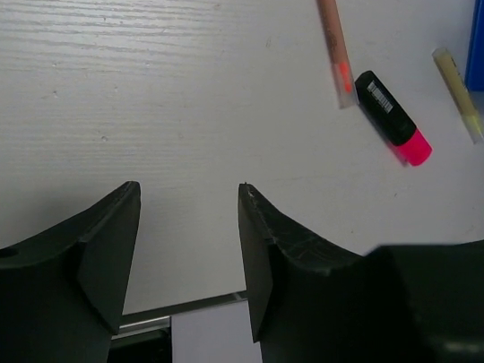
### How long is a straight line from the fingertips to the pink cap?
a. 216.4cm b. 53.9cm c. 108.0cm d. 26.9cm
d.

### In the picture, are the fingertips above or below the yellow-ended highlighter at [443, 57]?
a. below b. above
a.

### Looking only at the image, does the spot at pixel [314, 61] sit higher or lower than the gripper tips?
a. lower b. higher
b.

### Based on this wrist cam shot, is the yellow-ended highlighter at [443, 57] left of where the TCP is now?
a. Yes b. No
b.

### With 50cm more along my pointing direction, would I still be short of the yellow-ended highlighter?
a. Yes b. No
b.

